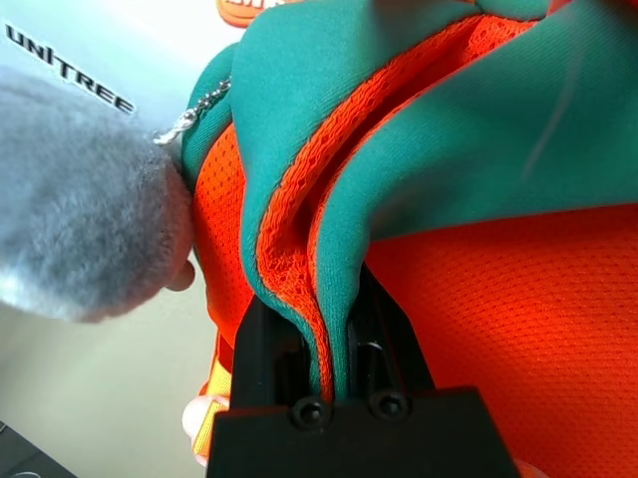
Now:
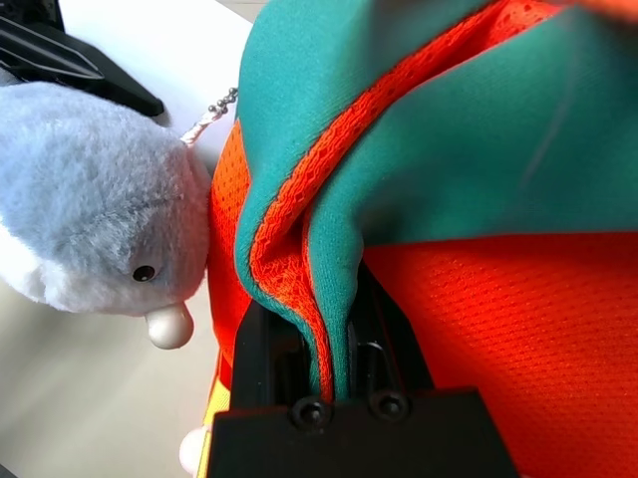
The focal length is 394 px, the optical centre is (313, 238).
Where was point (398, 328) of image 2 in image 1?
on the gripper
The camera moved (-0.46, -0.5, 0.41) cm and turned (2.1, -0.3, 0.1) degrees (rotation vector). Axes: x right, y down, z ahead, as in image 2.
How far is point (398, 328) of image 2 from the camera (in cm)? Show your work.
Match in image 1: it moves with the camera, so can't triangulate
Depth ≈ 8.8 cm
